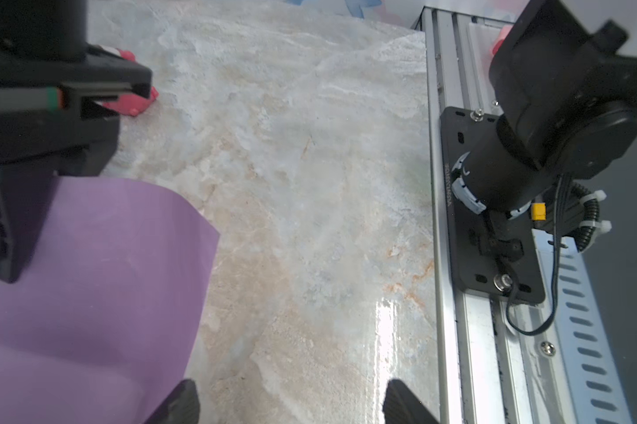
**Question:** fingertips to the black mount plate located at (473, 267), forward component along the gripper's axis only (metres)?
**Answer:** The black mount plate located at (473, 267) is 0.138 m ahead.

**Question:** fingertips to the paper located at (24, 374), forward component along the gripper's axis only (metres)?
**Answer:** The paper located at (24, 374) is 0.064 m ahead.

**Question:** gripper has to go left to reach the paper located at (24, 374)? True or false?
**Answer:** True.

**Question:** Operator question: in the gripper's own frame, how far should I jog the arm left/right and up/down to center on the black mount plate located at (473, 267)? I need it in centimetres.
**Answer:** Aligning the claw with the black mount plate located at (473, 267) in the gripper's frame takes 14.6 cm right and 5.3 cm down.

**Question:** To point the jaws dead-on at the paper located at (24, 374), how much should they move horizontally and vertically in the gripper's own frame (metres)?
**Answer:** To center the paper located at (24, 374) on the tool axis, the gripper moves 0.170 m left and 0.077 m down.

